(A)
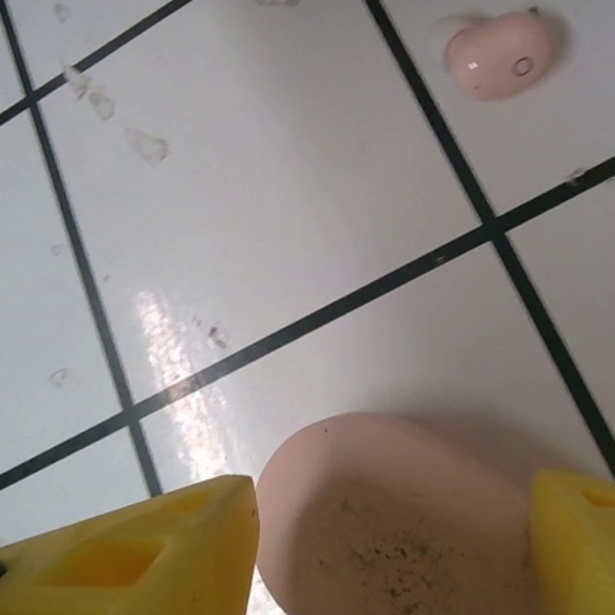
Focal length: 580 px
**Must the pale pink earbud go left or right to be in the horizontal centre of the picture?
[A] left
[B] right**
A

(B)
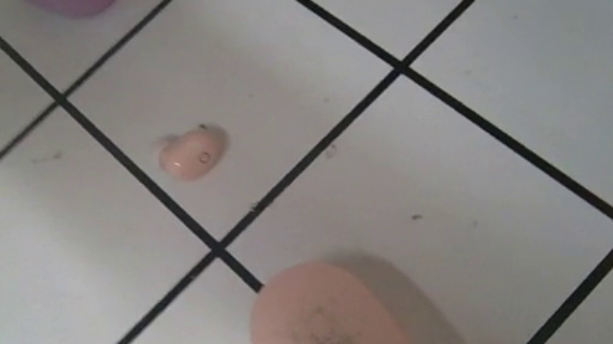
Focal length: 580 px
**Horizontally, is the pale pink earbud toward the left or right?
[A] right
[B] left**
B

